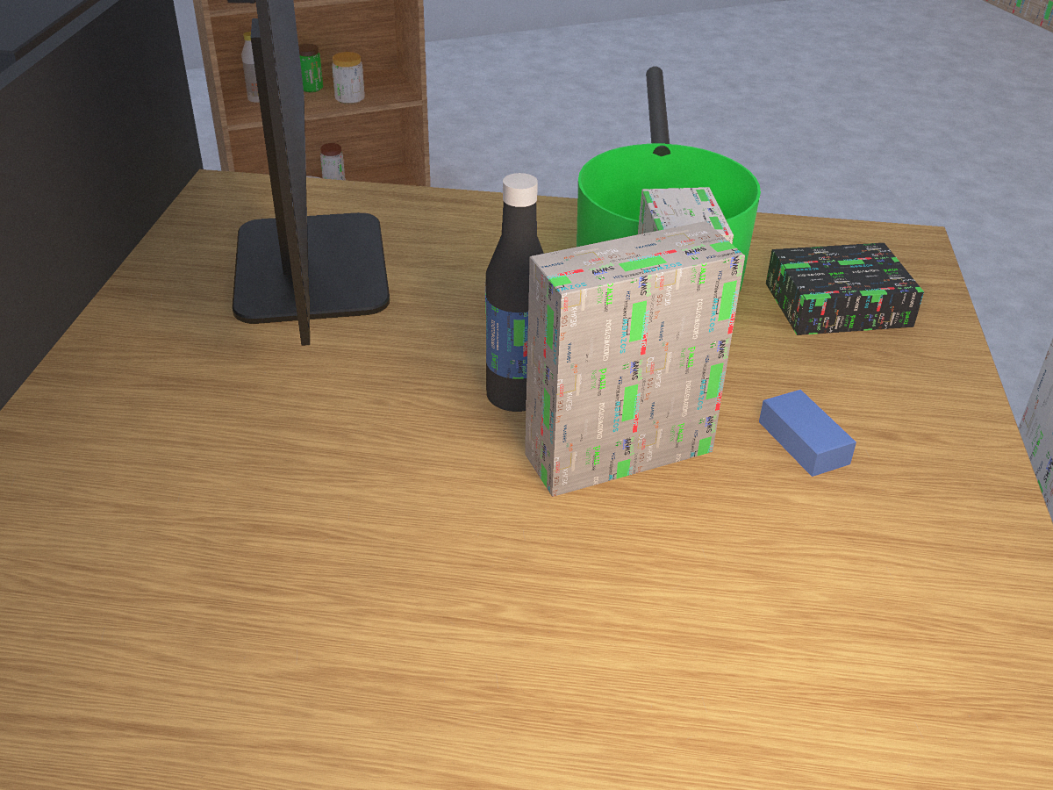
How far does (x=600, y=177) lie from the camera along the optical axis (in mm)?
1257

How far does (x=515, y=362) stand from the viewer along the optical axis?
39.85 inches

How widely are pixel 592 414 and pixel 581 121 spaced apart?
2.747 meters

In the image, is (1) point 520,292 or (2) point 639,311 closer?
(2) point 639,311

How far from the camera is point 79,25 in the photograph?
3.689ft

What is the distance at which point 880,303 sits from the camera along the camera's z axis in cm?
115.1

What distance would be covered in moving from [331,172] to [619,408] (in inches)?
90.38

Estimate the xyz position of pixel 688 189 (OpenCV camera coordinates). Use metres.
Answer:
(0.162, -0.205, 1.077)

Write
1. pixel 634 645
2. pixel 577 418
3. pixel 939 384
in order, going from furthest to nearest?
pixel 939 384, pixel 577 418, pixel 634 645

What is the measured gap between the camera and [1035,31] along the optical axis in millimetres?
4273

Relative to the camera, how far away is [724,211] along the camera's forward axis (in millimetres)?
1272

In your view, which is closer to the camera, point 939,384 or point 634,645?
point 634,645

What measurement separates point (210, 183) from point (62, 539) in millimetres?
649

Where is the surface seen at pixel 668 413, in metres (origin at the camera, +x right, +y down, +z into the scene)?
(0.125, 0.017, 0.951)

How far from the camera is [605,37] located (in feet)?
13.532

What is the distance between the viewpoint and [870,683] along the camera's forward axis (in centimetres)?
80.2

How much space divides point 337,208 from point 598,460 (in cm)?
59.3
